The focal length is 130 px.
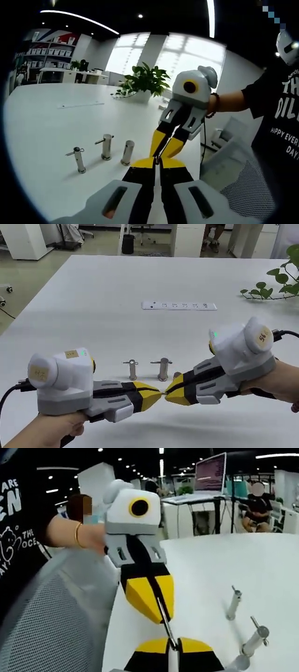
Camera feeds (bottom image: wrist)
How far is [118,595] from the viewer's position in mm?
320

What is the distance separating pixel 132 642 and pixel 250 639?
0.621 ft

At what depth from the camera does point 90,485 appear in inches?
136.11

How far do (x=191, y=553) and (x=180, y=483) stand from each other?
484.7cm

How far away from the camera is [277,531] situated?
2222 mm

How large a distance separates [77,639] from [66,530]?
253 millimetres

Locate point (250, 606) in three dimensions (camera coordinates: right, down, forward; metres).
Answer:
(0.200, 0.089, 0.202)

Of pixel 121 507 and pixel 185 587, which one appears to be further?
pixel 185 587

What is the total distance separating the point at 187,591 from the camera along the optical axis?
0.937 ft

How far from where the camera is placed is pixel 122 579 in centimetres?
13.3

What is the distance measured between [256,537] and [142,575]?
2.051 feet

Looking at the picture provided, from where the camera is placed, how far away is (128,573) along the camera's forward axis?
0.135m

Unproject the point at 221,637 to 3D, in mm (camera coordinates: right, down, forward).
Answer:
(115, 125, 169)

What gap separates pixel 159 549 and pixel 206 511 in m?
2.107

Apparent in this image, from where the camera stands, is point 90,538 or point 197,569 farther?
point 197,569

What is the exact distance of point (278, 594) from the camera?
0.198 metres

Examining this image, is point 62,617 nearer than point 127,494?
No

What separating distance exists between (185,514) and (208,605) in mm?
1911

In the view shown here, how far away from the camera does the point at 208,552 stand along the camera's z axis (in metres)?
0.424

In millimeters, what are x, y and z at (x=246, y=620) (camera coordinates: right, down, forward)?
(174, 107, 180)

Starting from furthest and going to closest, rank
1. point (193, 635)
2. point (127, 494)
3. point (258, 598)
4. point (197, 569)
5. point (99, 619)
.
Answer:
point (197, 569) > point (99, 619) > point (258, 598) > point (193, 635) > point (127, 494)

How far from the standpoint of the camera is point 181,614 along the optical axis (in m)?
0.234

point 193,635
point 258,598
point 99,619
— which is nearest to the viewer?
point 193,635
